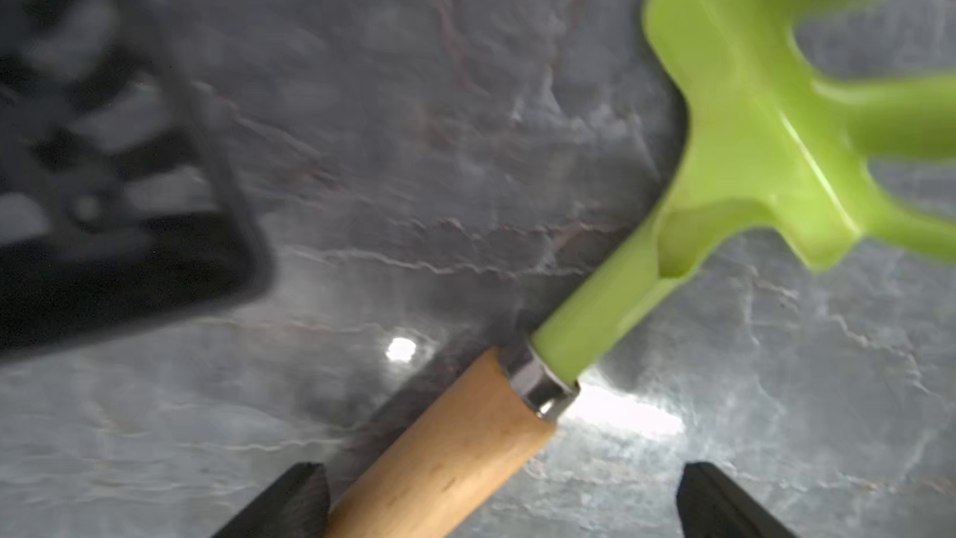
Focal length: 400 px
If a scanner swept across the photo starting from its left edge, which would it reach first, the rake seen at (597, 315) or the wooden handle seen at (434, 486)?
the wooden handle
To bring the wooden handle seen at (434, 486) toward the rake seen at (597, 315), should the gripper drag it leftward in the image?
no
